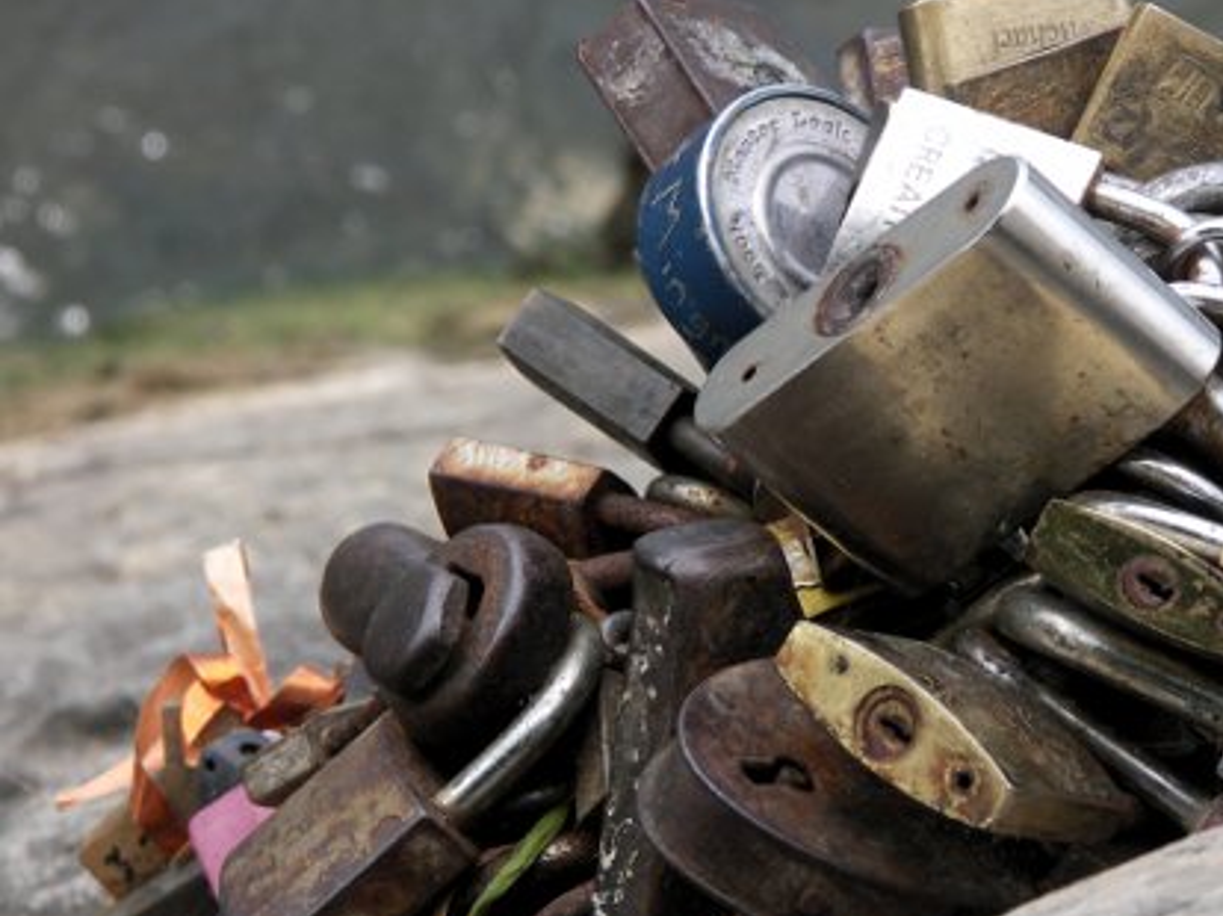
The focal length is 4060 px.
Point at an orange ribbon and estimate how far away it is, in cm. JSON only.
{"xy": [208, 701], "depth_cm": 79.7}
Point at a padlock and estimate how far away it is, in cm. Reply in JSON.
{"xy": [946, 397], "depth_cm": 62.9}
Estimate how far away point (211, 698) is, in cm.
79.8
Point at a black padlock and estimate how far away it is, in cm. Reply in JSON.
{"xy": [450, 624], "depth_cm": 65.7}
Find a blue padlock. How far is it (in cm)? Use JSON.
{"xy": [748, 211], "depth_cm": 69.8}
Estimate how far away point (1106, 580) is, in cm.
62.0
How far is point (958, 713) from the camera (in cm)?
60.1
